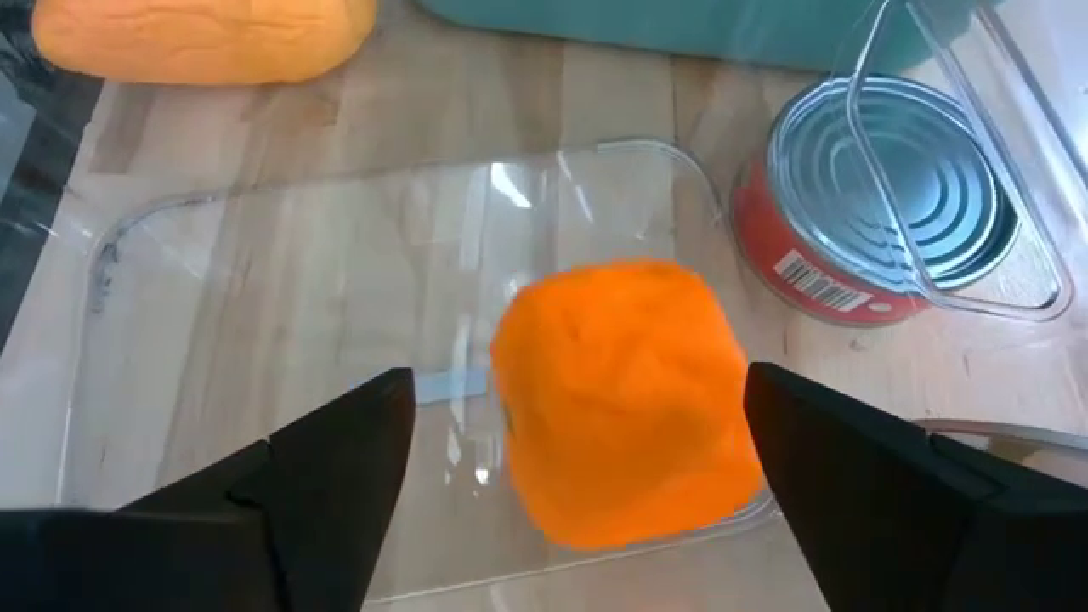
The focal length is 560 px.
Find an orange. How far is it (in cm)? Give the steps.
Pixel: (628, 400)
Endpoints: (605, 264), (644, 539)
Apparent span = √((644 − 605)² + (539 − 264)²) = 278 px
Actual span ≈ 7.0 cm
Depth = focal length × actual span ÷ apparent span = 560 × 7.0 ÷ 278 = 14.1 cm
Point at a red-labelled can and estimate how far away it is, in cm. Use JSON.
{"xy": [816, 187], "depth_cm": 19.1}
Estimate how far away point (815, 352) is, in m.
0.19
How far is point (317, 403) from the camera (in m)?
0.18
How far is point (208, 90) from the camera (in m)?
0.22
